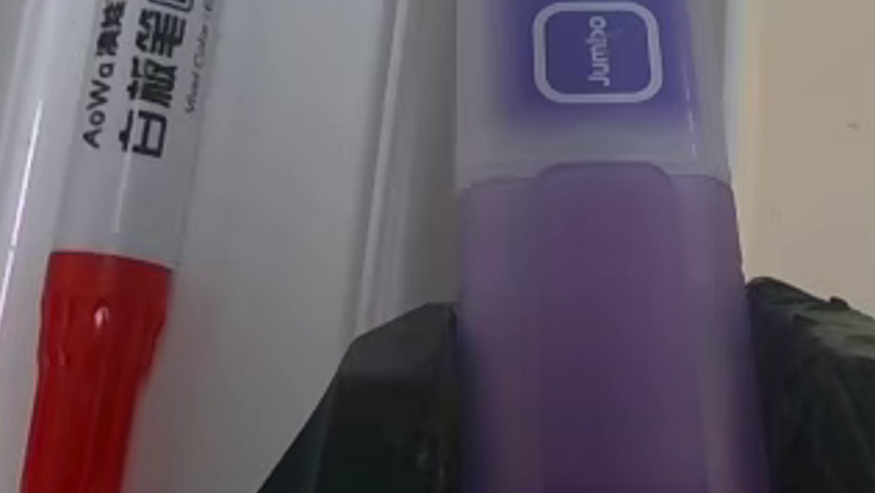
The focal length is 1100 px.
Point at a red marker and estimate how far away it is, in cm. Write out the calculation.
Position in the image: (117, 245)
Edges: (93, 50), (205, 70)
Apparent size = sqrt((205 - 93)^2 + (70 - 50)^2) = 114 px
Actual size: about 1.2 cm
Depth = focal length * actual size / apparent size = 1100 * 1.2 / 114 = 11.6 cm
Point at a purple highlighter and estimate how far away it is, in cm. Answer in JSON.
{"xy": [616, 474], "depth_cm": 8.5}
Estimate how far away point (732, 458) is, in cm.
8.6
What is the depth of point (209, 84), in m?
0.131
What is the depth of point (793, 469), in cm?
8.3
